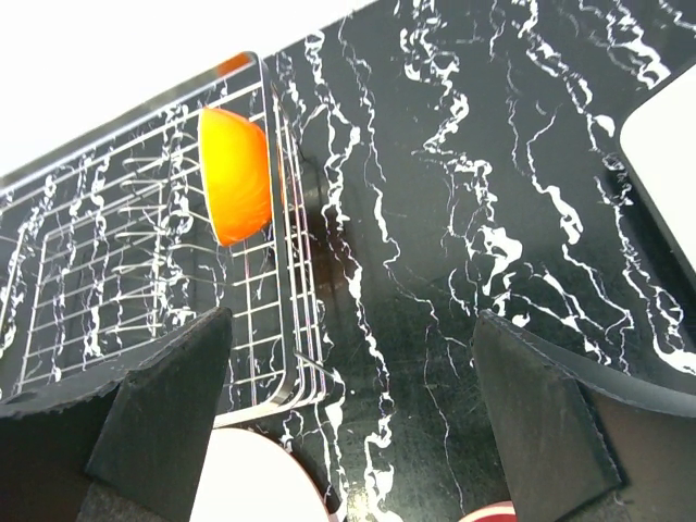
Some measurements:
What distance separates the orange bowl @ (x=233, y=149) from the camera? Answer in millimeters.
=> 320 mm
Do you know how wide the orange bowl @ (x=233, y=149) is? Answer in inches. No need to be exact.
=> 2 in
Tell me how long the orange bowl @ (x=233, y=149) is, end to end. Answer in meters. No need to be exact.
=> 0.10 m
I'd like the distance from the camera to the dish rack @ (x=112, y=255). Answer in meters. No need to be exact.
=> 0.52 m
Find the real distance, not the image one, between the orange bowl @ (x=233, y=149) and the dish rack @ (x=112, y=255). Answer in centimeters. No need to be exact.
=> 29 cm
